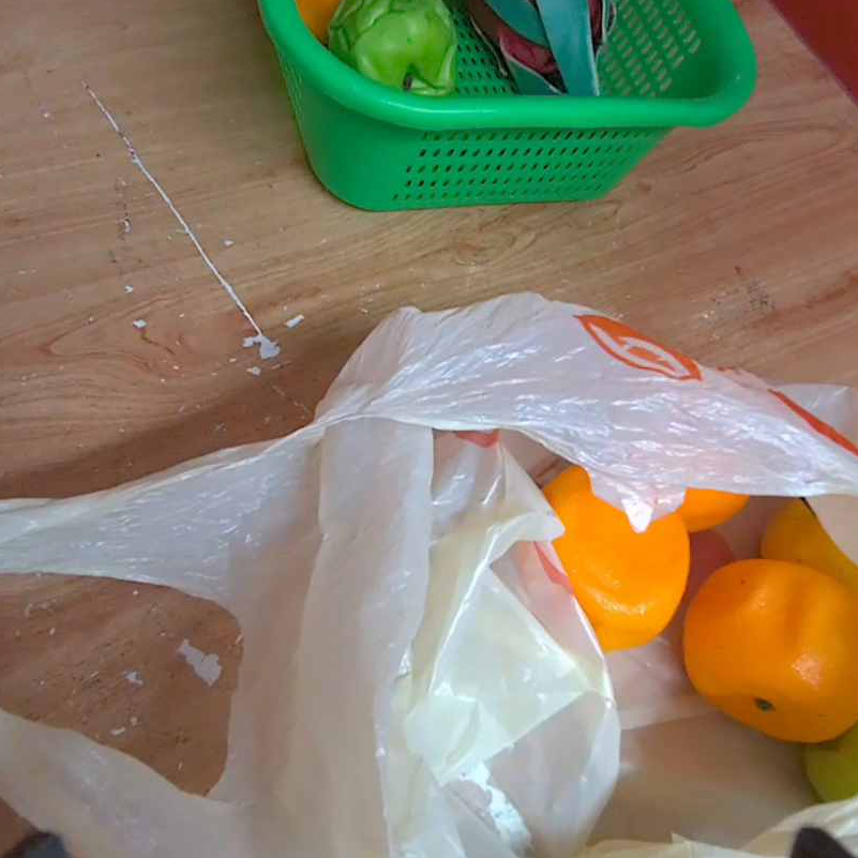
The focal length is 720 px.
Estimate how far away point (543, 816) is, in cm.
28.3
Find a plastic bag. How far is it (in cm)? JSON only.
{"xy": [525, 823], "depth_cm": 28.4}
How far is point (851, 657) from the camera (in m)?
0.287
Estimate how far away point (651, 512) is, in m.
0.253
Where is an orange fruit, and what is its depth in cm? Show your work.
Location: (782, 635)
Edge pixels: (748, 724), (818, 571)
Span in pixels = √((818 − 748)² + (724 − 571)²) = 168 px
Actual span ≈ 6.7 cm
Distance from the camera = focal length × actual span ÷ span in pixels = 720 × 6.7 ÷ 168 = 28.7 cm
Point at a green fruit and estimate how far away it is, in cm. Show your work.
Location: (389, 29)
Edge pixels: (337, 9), (456, 49)
Span in pixels = √((456 − 337)² + (49 − 9)²) = 126 px
Actual span ≈ 6.6 cm
Distance from the camera = focal length × actual span ÷ span in pixels = 720 × 6.6 ÷ 126 = 37.7 cm
